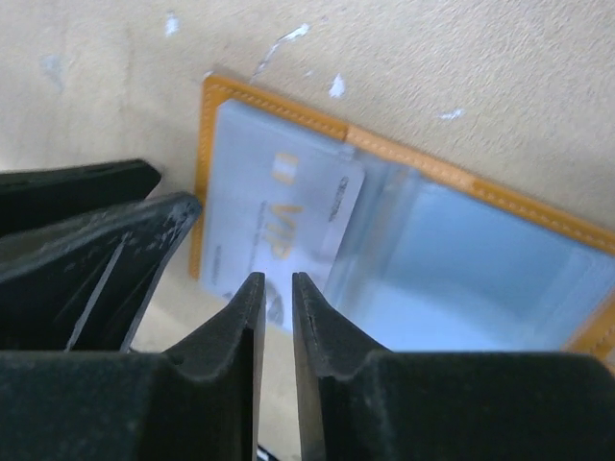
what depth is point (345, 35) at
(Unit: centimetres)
It's 13.0 centimetres away.
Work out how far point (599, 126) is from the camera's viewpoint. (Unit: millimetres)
Its depth is about 112 millimetres.
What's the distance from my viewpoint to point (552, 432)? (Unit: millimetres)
Estimated at 31 millimetres.
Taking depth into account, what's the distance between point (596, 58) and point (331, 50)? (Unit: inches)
Looks like 2.8 inches.
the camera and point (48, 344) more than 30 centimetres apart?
No.
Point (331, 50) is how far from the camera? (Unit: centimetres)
It's 13.4 centimetres away.
